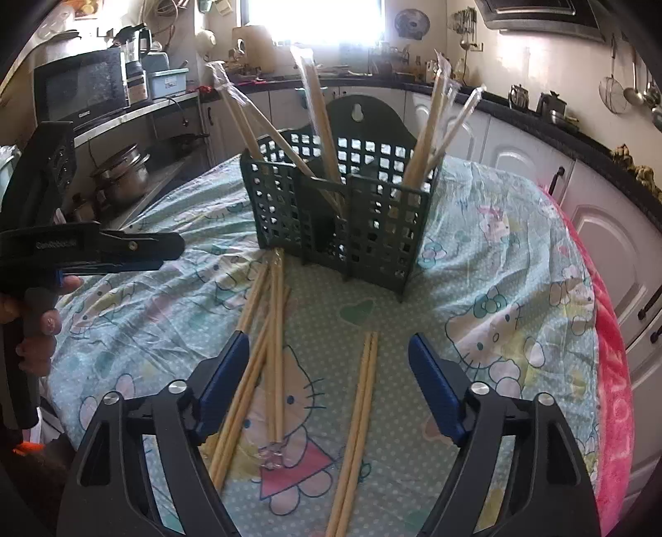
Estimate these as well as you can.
Operator: Estimate how far from the lens point [248, 249] is.
A. 3.5 centimetres
B. 14.0 centimetres
C. 27.8 centimetres
D. 7.0 centimetres
Robot: C. 27.8 centimetres
Operator: What's the depth of point [327, 272] in this frame?
A. 25.5 centimetres
B. 38.4 centimetres
C. 16.9 centimetres
Robot: A. 25.5 centimetres
Operator: the depth at point [174, 330]?
A. 31.9 centimetres
B. 20.2 centimetres
Robot: B. 20.2 centimetres
Operator: Which one is more in the foreground, point [130, 142] or point [157, 365]?
A. point [130, 142]
B. point [157, 365]
Robot: B. point [157, 365]
Operator: Estimate how far point [327, 272] lies from point [130, 142] in the physical scene.
A. 628.6 centimetres
B. 154.6 centimetres
C. 1267.5 centimetres
D. 311.8 centimetres
Robot: B. 154.6 centimetres
Operator: Which is the far one, point [479, 360] or point [196, 291]?
A. point [196, 291]
B. point [479, 360]
Robot: A. point [196, 291]
Operator: How far does point [479, 360] sit from point [196, 291]?
A. 27.2 centimetres
B. 49.6 centimetres
C. 15.0 centimetres
Robot: A. 27.2 centimetres
